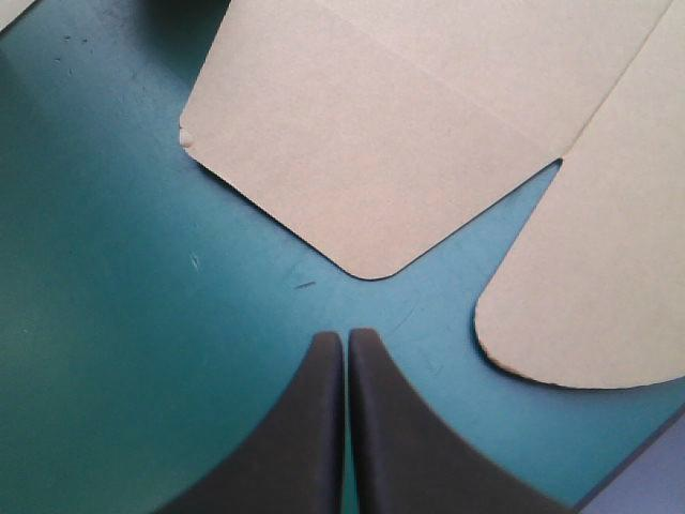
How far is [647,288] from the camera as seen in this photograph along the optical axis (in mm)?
223

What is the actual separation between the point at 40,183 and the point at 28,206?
0.040 feet

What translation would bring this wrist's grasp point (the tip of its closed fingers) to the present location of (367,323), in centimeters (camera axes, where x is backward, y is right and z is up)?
(-10.7, 1.1, -0.9)

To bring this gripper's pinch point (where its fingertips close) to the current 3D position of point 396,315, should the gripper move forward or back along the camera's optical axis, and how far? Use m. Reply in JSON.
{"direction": "forward", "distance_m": 0.107}

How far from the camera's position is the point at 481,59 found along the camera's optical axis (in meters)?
0.264

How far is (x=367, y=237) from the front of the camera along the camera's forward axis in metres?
0.239

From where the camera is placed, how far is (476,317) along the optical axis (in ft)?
0.736

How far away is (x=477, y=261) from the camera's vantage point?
9.13 inches

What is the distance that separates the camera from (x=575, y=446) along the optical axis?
20.7 centimetres

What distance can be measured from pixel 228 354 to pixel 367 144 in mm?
116

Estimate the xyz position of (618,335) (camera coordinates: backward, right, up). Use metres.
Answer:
(-0.218, 0.114, -0.043)

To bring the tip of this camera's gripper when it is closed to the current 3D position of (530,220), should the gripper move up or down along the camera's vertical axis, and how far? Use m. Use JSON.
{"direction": "up", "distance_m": 0.036}

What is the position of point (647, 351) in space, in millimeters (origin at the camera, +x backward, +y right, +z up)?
(-215, 124, -49)

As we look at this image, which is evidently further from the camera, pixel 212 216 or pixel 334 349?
pixel 212 216

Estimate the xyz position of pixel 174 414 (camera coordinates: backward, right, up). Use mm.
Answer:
(-221, -68, -77)

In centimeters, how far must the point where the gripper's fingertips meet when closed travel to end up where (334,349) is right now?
1.7

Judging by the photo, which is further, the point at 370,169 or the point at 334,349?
the point at 370,169

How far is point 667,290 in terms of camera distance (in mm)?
222

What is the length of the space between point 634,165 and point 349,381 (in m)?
0.200

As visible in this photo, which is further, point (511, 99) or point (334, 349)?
point (511, 99)

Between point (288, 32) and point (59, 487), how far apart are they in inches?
9.17

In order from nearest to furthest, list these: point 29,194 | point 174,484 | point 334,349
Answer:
point 334,349 → point 174,484 → point 29,194

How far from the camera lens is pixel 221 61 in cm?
27.5

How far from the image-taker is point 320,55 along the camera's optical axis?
0.272m

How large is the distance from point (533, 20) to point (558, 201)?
98 millimetres

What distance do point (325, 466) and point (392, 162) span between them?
19.4 centimetres

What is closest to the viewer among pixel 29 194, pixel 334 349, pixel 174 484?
pixel 334 349
